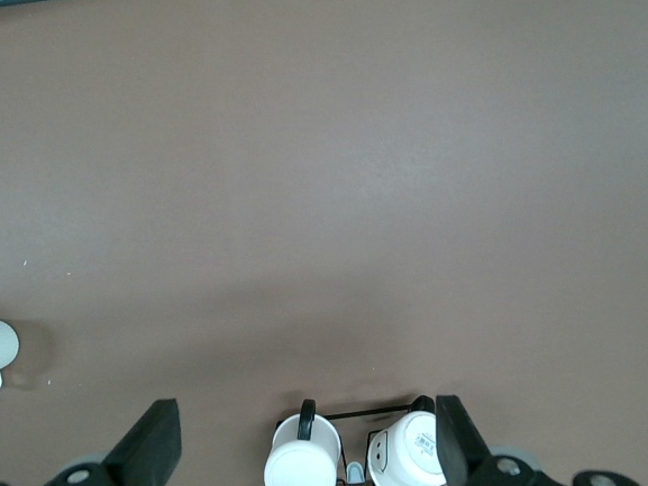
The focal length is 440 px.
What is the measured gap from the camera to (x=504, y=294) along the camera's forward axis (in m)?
0.630

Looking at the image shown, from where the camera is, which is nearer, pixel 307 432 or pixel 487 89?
pixel 307 432

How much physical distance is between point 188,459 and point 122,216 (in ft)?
1.250

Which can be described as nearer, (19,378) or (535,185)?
(535,185)

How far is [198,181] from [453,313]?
1.377ft

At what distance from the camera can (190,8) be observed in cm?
61.8

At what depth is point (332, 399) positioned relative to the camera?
2.132 feet

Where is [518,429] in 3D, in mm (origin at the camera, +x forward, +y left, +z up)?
(643, -294, -283)

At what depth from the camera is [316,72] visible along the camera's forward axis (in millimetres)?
617

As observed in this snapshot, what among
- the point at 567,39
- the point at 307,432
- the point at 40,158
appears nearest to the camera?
the point at 307,432

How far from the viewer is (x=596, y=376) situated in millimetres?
633

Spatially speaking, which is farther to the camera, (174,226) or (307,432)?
(174,226)

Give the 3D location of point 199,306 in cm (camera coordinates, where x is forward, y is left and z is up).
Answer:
(64.8, 18.4, -9.5)

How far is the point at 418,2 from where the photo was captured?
0.605 meters

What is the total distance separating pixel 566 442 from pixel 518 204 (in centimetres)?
37.1

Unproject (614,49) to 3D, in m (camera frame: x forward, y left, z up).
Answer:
(0.599, -0.412, 0.274)

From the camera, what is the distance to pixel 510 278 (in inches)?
24.73

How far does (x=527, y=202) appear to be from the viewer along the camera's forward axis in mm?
619

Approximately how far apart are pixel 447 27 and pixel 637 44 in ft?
0.885

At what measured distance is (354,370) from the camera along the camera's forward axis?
0.646 meters

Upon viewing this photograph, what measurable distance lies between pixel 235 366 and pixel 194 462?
16.5 cm

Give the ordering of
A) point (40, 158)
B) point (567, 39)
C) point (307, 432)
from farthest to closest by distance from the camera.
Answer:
point (40, 158) > point (567, 39) > point (307, 432)

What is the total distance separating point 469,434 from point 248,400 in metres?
0.587
